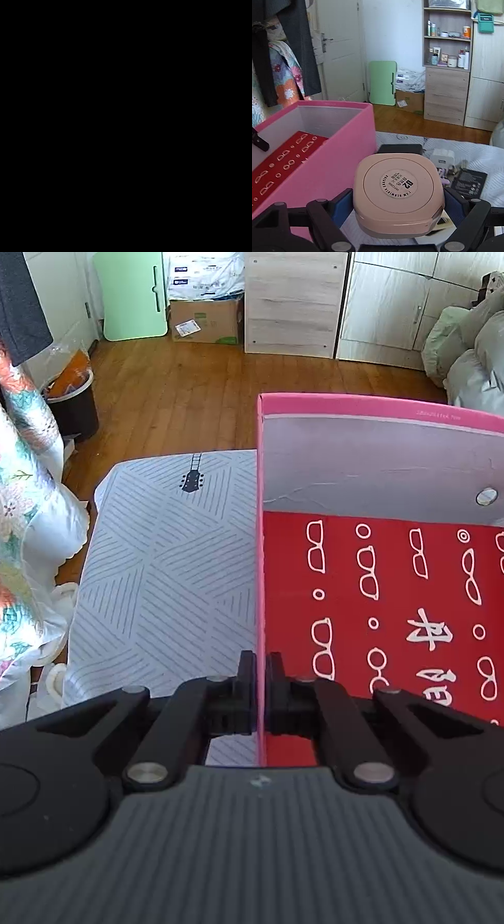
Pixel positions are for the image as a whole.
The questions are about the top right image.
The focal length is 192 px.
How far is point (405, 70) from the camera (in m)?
2.06
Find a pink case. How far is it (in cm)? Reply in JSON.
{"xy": [398, 191], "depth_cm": 11.9}
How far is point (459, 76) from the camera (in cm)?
169.1
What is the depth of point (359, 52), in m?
2.10
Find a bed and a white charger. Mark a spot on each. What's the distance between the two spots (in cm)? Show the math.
Bed: pixel (497, 170), depth ≈ 31.5 cm
White charger: pixel (441, 159), depth ≈ 32.0 cm
Gap in the image plane ≈ 10.9 cm
Depth gap = 32.0 - 31.5 = 0.5 cm
Distance = sqrt(gap in the image plane^2 + depth gap^2) = sqrt(10.9^2 + 0.5^2) = 10.9 cm
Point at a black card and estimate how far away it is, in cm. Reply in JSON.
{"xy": [471, 179], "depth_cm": 28.6}
